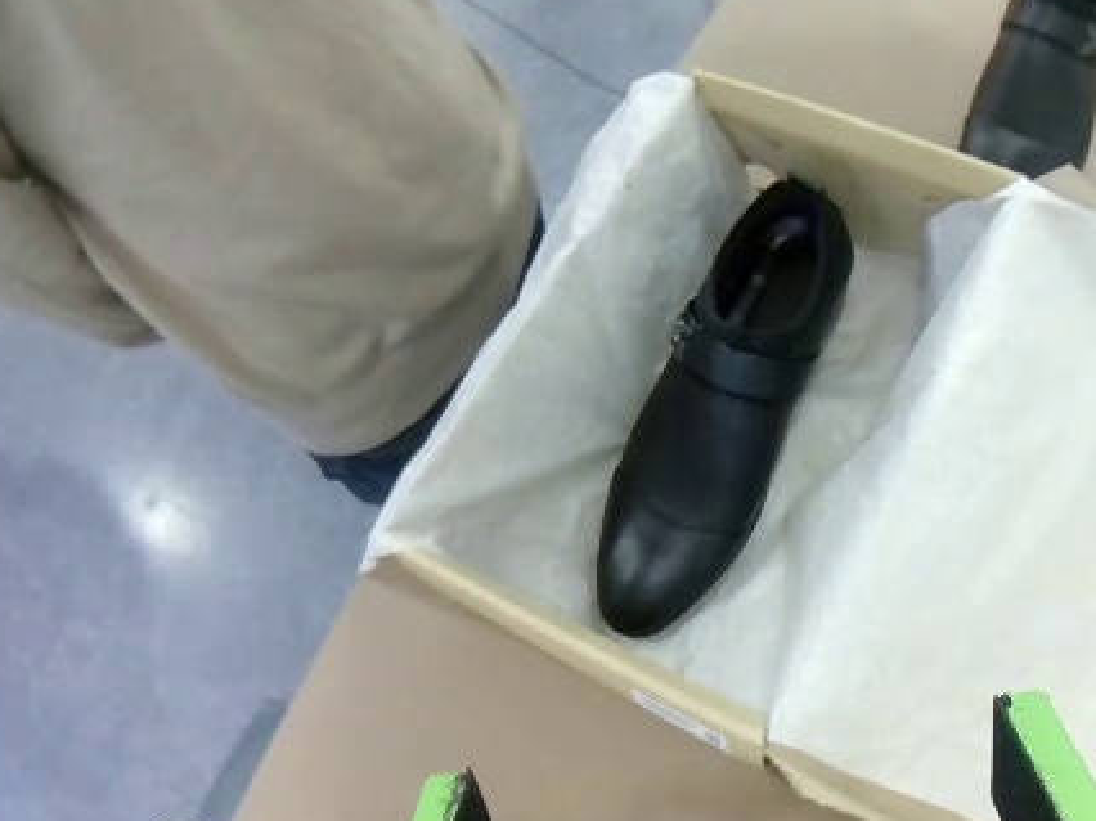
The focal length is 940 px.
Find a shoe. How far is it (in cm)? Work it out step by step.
Location: (701, 454)
Edge pixels: (631, 634), (808, 190)
Size in the image = √((808 − 631)² + (634 − 190)²) = 478 px
Real size ≈ 26.6 cm
Distance from the camera = focal length × real size / size in the image = 940 × 26.6 / 478 = 52.3 cm
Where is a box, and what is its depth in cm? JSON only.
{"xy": [888, 181], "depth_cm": 53.4}
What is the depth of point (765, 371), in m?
0.479
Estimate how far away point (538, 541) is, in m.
0.553
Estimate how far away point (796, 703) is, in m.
0.380
